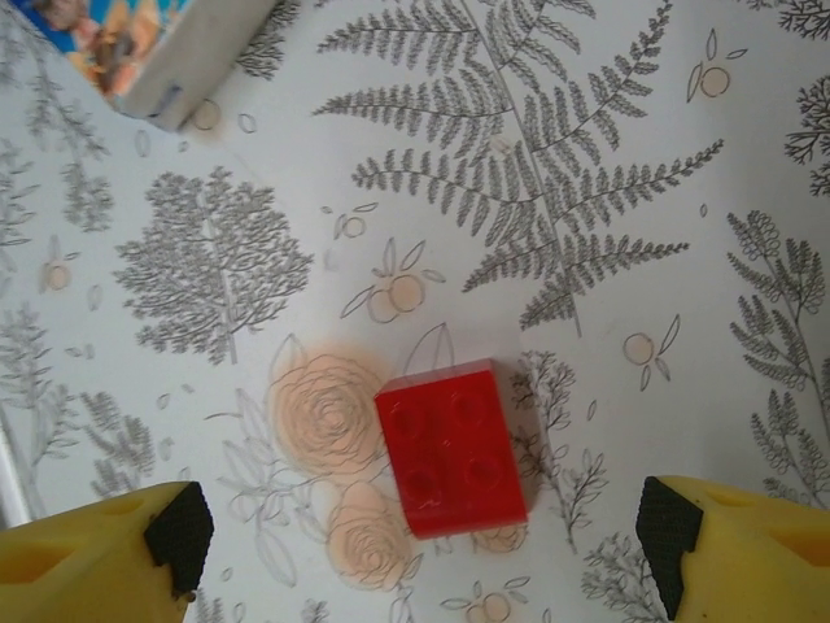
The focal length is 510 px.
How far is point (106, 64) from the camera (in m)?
0.127
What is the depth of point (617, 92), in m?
0.136
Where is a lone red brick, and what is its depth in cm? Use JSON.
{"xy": [455, 447], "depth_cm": 12.9}
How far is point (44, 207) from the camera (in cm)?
16.2
